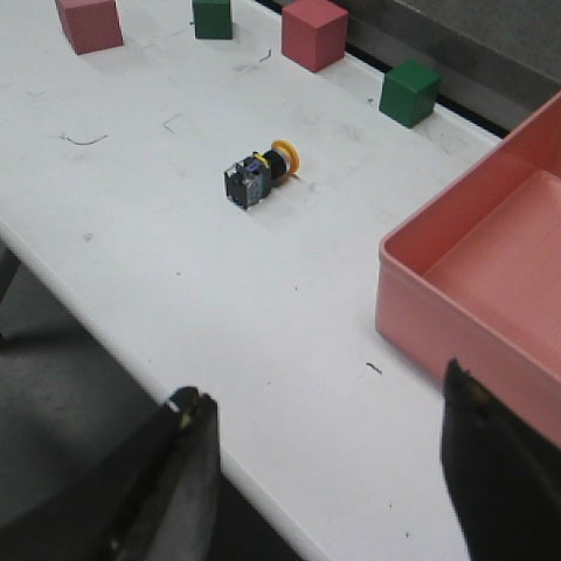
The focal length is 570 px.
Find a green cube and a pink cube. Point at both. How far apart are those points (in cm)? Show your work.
Green cube: pixel (410, 82), depth ≈ 64.8 cm
Pink cube: pixel (314, 23), depth ≈ 69.0 cm
Offset in the image plane ≈ 13.6 cm
Depth offset = 69.0 − 64.8 = 4.2 cm
Distance = √(offset in the image plane² + depth offset²) = √(13.6² + 4.2²) = 14.2 cm
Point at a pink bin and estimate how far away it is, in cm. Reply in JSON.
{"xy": [544, 274], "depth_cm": 54.5}
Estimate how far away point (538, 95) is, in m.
0.609
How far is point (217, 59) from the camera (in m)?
0.736
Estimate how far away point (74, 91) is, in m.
0.671
